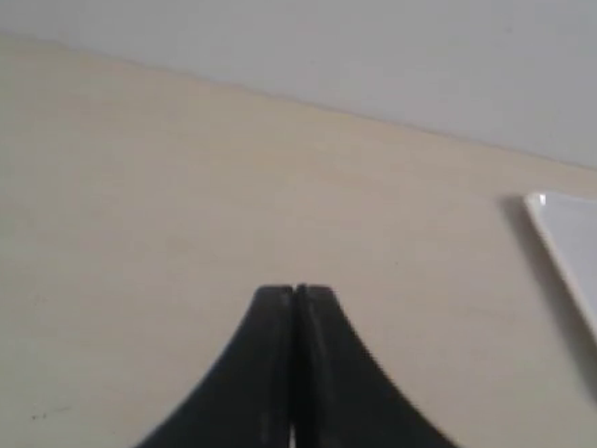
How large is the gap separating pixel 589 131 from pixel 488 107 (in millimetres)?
105

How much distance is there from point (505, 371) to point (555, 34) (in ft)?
1.18

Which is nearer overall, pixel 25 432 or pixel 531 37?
pixel 25 432

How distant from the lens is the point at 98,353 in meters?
0.36

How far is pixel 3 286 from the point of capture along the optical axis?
1.261ft

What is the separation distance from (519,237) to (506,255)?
0.03 meters

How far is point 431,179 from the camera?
1.955 ft

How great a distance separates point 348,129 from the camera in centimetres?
64.5

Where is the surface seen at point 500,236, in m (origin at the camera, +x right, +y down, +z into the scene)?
(0.161, 0.009, 0.540)

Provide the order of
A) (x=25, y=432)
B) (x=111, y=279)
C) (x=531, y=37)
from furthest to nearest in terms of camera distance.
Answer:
(x=531, y=37), (x=111, y=279), (x=25, y=432)

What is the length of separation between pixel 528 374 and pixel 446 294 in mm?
73

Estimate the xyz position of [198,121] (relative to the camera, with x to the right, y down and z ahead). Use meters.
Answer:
(-0.091, -0.093, 0.597)

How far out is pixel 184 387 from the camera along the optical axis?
1.160 feet

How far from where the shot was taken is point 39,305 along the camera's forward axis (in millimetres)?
379

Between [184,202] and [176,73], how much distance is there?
9.25 inches

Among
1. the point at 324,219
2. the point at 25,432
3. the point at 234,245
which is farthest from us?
the point at 324,219

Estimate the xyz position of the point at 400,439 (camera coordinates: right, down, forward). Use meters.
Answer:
(0.011, 0.023, 0.074)

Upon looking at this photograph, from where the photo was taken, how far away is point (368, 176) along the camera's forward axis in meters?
0.58

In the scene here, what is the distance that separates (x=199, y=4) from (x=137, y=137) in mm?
173

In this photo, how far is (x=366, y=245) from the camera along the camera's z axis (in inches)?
19.33

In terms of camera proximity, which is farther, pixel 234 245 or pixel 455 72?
pixel 455 72

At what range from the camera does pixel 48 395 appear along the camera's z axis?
0.33 metres

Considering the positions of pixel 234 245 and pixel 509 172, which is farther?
pixel 509 172
